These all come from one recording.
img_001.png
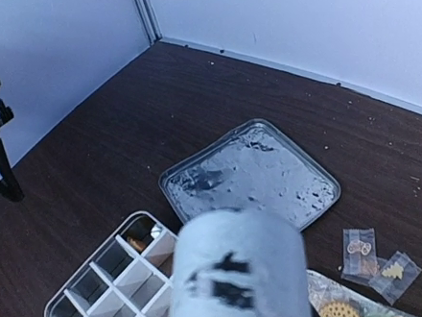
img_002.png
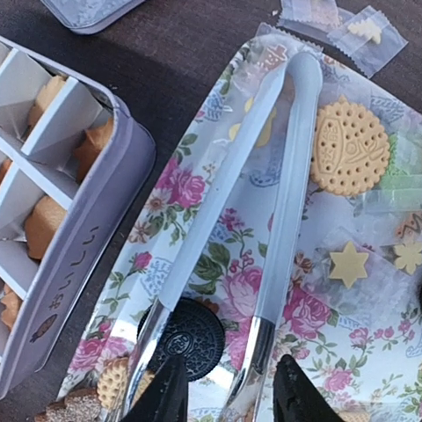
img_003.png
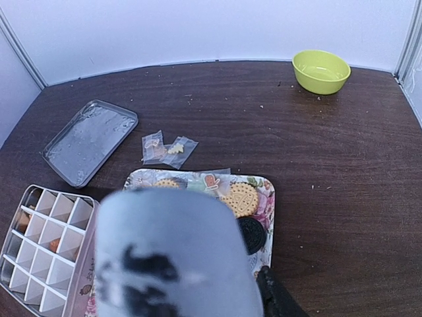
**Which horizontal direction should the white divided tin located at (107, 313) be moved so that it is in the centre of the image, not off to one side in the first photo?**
Right.

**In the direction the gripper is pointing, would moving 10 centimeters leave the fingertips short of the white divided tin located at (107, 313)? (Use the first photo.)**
Yes.

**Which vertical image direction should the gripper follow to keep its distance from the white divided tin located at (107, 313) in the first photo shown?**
Up.

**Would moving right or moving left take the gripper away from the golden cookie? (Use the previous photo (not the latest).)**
Left.

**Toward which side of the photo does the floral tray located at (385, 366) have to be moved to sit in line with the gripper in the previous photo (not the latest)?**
Left.

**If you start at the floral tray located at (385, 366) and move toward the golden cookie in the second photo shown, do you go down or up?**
Up.

